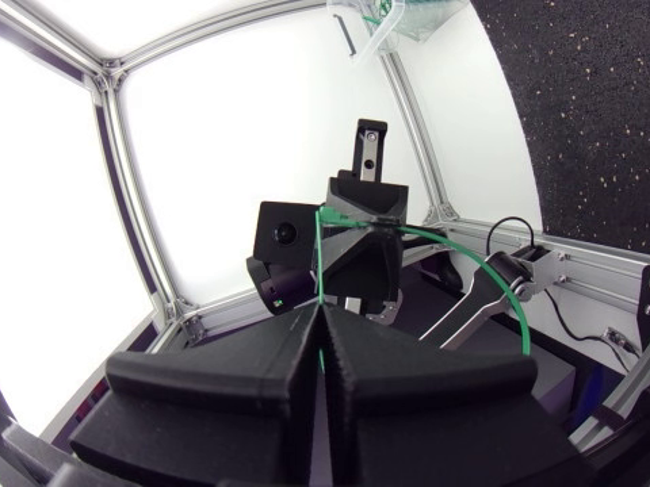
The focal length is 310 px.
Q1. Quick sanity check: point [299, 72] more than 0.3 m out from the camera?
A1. yes

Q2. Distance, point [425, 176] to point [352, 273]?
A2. 0.683 m

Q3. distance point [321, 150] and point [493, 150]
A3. 0.408 m

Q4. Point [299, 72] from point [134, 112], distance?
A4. 0.450 m

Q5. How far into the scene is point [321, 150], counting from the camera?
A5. 0.739 m

